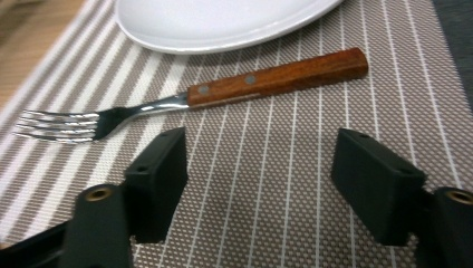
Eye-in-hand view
Operator: The white plate at (174,26) stays put; to reach it, must the striped placemat at (264,216) move farther from the camera or closer to it?
Robot: farther
Operator: Is the handle narrow enough to fit between the fingers when they open to 30 mm? (yes/no)
Robot: yes
Operator: If the handle stays put, which way does the white plate at (174,26) go to reach it, right or left?
Robot: right
Operator: In terms of the image's left and right, which way does the white plate at (174,26) go to reach the striped placemat at (264,216)?
Robot: right
Operator: On the screen, to get to the handle, which vertical direction does the white plate at (174,26) need to take?
Robot: down
Operator: does moving the handle to the white plate at (174,26) mean bringing it closer to the camera or farther from the camera?
Robot: farther
